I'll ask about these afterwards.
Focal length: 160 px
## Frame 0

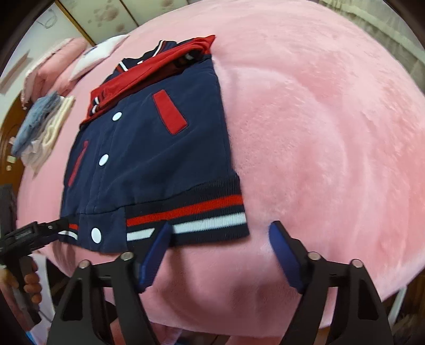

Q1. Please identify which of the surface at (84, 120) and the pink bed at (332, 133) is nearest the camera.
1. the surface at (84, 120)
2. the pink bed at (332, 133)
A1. 2

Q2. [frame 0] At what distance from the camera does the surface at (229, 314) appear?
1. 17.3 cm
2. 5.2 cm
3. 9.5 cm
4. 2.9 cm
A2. 3

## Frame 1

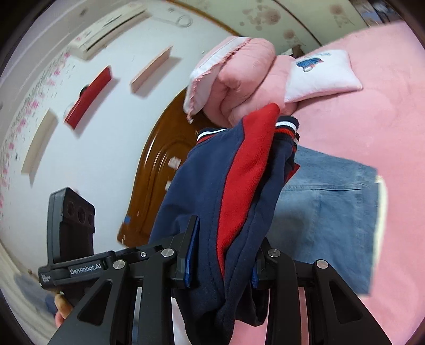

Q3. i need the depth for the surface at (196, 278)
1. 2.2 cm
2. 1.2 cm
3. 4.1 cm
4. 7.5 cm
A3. 4

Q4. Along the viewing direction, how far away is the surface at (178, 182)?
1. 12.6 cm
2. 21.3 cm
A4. 1

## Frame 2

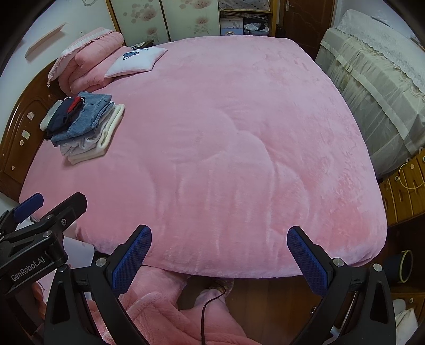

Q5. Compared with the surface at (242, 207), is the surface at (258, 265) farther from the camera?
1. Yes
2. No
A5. 2

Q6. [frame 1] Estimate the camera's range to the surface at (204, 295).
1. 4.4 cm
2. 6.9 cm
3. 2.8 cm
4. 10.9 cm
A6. 2

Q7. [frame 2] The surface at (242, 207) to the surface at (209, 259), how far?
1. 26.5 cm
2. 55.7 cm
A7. 1

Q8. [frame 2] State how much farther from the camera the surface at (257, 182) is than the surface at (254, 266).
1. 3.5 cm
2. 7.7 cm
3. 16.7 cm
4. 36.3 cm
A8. 3

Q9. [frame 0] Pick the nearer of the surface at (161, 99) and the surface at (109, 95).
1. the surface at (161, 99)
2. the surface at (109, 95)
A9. 1

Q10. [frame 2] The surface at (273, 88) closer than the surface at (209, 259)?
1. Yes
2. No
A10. 2

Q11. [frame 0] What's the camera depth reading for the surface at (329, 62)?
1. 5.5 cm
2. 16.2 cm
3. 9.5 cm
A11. 2

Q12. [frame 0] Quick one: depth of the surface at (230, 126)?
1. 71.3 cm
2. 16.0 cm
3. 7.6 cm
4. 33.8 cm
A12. 2

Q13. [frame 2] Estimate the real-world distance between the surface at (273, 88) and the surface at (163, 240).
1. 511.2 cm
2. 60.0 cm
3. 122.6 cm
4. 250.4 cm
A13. 3

